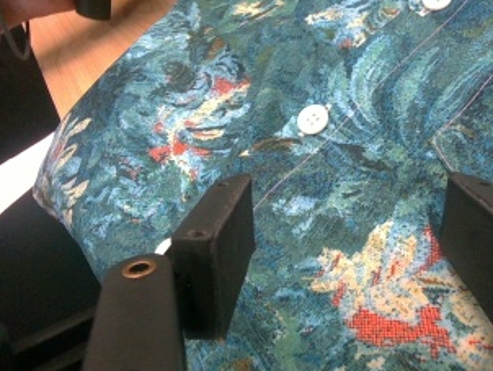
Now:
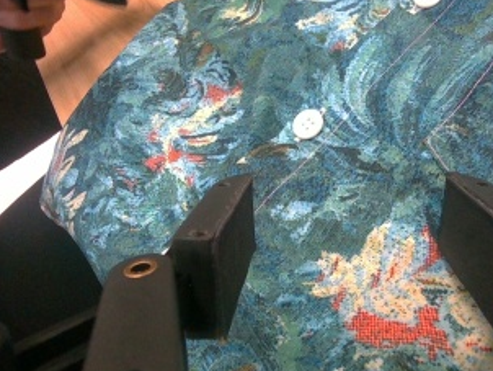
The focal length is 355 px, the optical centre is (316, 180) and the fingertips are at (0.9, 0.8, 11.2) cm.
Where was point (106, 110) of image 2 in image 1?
[112, 100]
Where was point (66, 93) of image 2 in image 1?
[66, 87]
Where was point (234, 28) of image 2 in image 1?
[245, 23]
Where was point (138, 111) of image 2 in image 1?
[144, 102]
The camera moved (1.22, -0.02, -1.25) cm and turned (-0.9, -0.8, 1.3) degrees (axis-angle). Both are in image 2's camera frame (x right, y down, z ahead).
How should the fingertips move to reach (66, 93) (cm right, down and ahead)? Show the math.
In image 1: (66, 87)
Lens distortion: small
Without the rotation = (66, 87) rotated by (0.9, 0.8, -1.3) degrees = (70, 88)
Parallax in y = 88 - 93 = -5 px, too small to triangulate
Depth by eye ~ 26.4 cm
Right of the camera ~ -18.8 cm
Down from the camera ~ -6.5 cm
From the fingertips = (right, down, depth) - fingertips = (-18.8, -6.5, 26.4) - (0.9, 0.8, 11.2) = (-19.7, -7.3, 15.2) cm
Between the fingers? no
